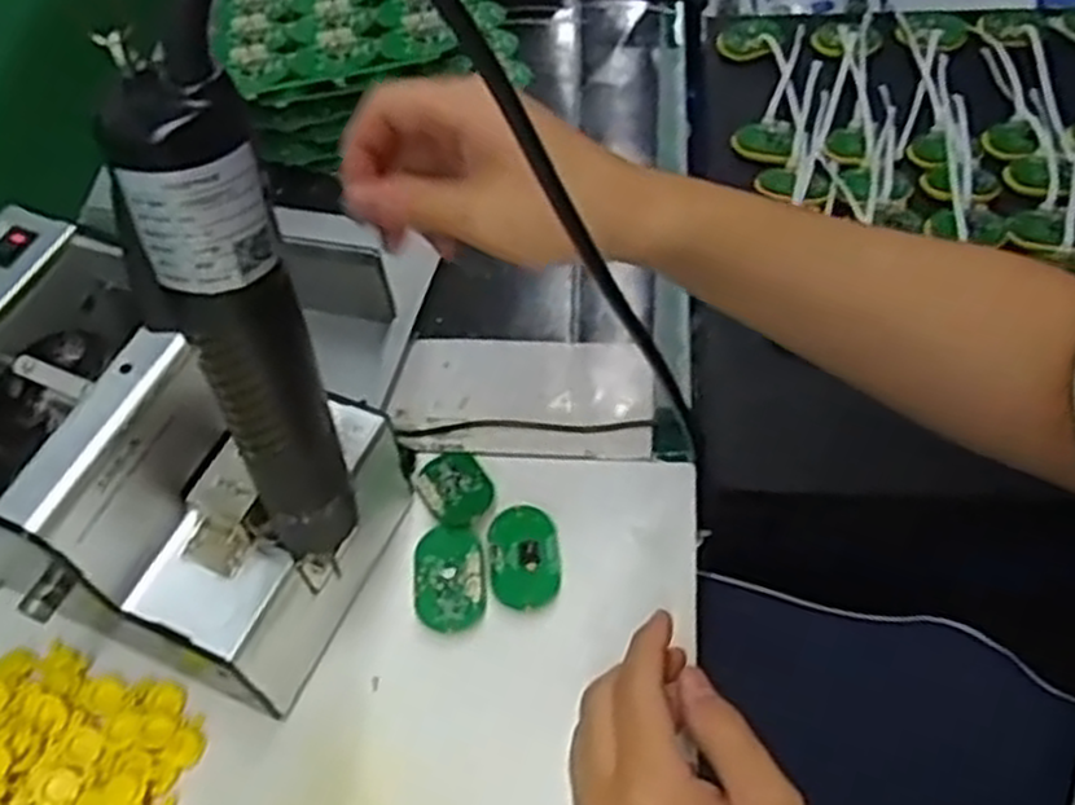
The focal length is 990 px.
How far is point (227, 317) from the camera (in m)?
0.31
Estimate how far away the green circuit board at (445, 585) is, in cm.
46.7
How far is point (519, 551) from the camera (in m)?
0.47
